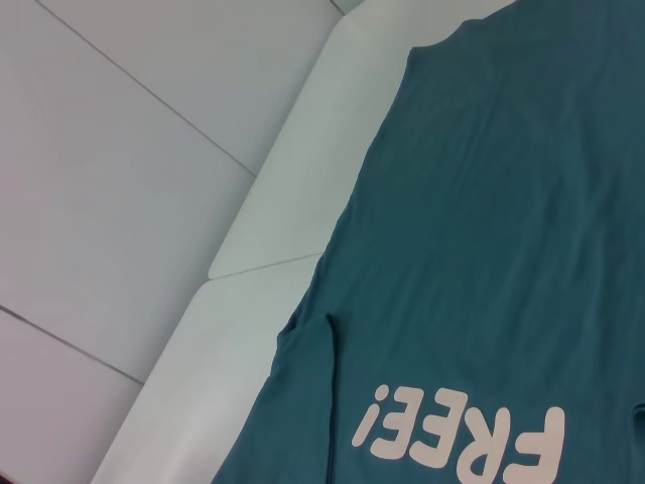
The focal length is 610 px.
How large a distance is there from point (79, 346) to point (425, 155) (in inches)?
22.28

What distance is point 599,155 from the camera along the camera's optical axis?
1.444 ft

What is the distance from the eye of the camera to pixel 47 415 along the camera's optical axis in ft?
2.76

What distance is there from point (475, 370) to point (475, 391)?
15 mm

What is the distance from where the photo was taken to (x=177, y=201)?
985mm

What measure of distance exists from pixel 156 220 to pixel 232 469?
505mm

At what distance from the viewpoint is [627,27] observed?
500mm

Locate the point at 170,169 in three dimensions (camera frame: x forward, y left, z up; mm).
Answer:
(982, 252, 120)

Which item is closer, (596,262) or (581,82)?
(596,262)

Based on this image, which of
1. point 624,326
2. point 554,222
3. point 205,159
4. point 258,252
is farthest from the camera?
point 205,159

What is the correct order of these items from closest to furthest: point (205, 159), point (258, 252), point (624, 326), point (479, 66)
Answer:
point (624, 326), point (479, 66), point (258, 252), point (205, 159)

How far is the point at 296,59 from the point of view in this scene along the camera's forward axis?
3.790 feet

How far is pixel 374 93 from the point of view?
0.84 m

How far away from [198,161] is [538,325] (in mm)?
737

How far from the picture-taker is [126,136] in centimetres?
93.9

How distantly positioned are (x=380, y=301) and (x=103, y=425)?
546 mm

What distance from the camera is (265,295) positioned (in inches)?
28.78

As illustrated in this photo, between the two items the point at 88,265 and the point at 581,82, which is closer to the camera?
the point at 581,82

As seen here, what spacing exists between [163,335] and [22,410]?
0.22 m

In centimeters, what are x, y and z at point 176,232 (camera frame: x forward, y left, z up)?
(98.0, 24.2, 2.0)

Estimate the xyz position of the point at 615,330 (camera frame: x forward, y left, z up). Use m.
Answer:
(0.350, -0.163, -0.049)

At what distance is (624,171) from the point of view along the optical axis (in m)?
0.41

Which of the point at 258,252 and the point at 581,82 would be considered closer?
the point at 581,82
